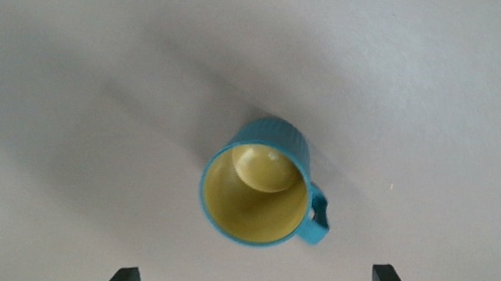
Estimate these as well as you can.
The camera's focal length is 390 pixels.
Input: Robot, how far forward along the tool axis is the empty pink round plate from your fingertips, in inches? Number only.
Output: No empty pink round plate in view
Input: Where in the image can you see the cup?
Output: (255, 194)
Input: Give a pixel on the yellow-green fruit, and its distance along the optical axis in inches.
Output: No yellow-green fruit in view
